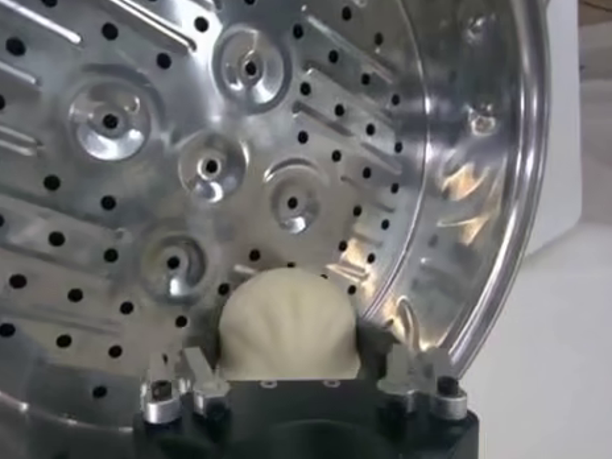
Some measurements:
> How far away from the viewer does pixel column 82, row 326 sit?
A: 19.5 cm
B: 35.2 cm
A
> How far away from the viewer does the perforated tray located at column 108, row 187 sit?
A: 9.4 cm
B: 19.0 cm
B
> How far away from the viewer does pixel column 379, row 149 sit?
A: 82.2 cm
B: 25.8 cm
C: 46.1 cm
B
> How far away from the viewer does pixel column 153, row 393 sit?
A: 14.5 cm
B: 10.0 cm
A
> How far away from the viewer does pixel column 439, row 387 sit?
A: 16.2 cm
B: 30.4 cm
A
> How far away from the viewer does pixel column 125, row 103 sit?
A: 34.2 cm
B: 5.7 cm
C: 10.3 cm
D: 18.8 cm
D
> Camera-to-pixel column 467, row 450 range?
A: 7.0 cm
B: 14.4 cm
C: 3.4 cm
B
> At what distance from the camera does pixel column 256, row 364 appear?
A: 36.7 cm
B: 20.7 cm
B
